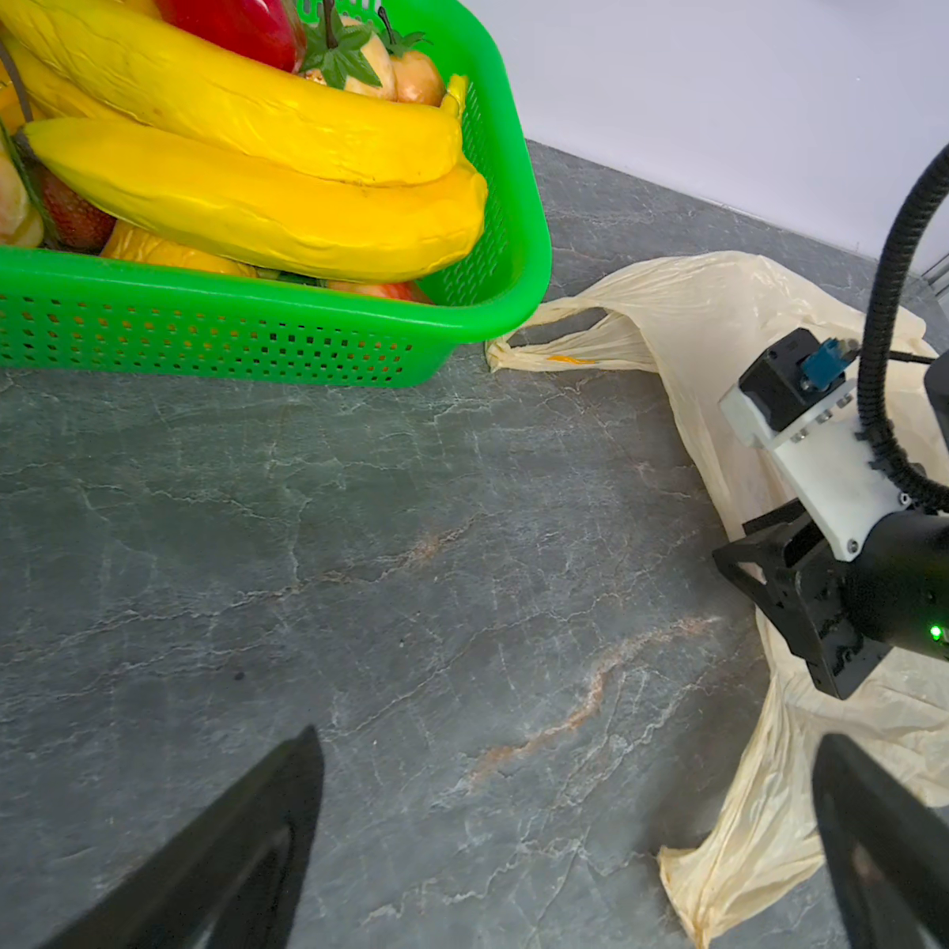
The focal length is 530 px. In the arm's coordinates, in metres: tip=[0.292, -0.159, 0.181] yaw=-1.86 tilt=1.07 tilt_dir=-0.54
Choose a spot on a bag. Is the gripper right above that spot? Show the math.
Bag: at (936, 739)
Where the gripper would land: (383, 804)
Offset right in the picture ≈ 0.329 m
Offset up in the picture ≈ 0.032 m
Picture right, in the arm's axes = (cos(yaw), sin(yaw)) = (cos(-1.86), sin(-1.86)) = (-0.285, -0.958)
Picture up, in the arm's axes = (-sin(yaw), cos(yaw)) = (0.958, -0.285)
Move = offset right · picture right + offset up · picture up = 0.329 · (-0.285, -0.958) + 0.032 · (0.958, -0.285) = (-0.063, -0.324) m
Target = tip + move = (0.292, -0.159) + (-0.063, -0.324) = (0.229, -0.483) m
Distance to move = √((-0.063)² + (-0.324)²) = 0.330 m
Lined up (within 0.02 m)? 0.330 ≥ 0.02, so no
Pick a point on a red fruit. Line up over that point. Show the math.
Red fruit: at (82, 225)
Where the gripper would land: (383, 804)
Offset right in the picture ≈ -0.168 m
Offset up in the picture ≈ 0.203 m
Picture right, in the arm's axes = (cos(yaw), sin(yaw)) = (cos(-1.86), sin(-1.86)) = (-0.285, -0.958)
Picture up, in the arm's axes = (-sin(yaw), cos(yaw)) = (0.958, -0.285)
Move = offset right · picture right + offset up · picture up = -0.168 · (-0.285, -0.958) + 0.203 · (0.958, -0.285) = (0.242, 0.103) m
Target = tip + move = (0.292, -0.159) + (0.242, 0.103) = (0.534, -0.056) m
Distance to move = √(0.242² + 0.103²) = 0.263 m
Lined up before moving (within 0.02 m)? 0.263 ≥ 0.02, so no
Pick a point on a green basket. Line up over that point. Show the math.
Green basket: at (82, 327)
Where the gripper would land: (383, 804)
Offset right in the picture ≈ -0.146 m
Offset up in the picture ≈ 0.147 m
Picture right, in the arm's axes = (cos(yaw), sin(yaw)) = (cos(-1.86), sin(-1.86)) = (-0.285, -0.958)
Picture up, in the arm's axes = (-sin(yaw), cos(yaw)) = (0.958, -0.285)
Move = offset right · picture right + offset up · picture up = -0.146 · (-0.285, -0.958) + 0.147 · (0.958, -0.285) = (0.182, 0.098) m
Target = tip + move = (0.292, -0.159) + (0.182, 0.098) = (0.474, -0.061) m
Distance to move = √(0.182² + 0.098²) = 0.207 m
Lined up before moving (within 0.02 m)? 0.207 ≥ 0.02, so no
